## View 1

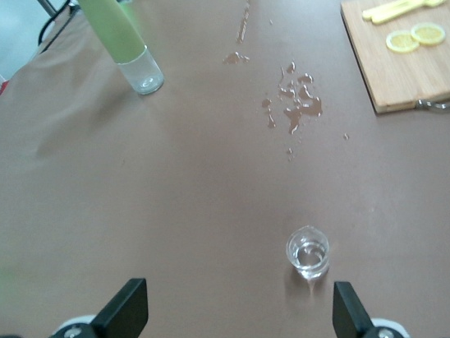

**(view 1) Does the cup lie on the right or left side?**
right

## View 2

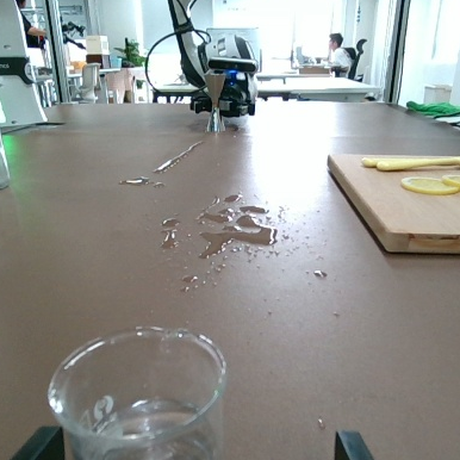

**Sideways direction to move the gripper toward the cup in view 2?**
left

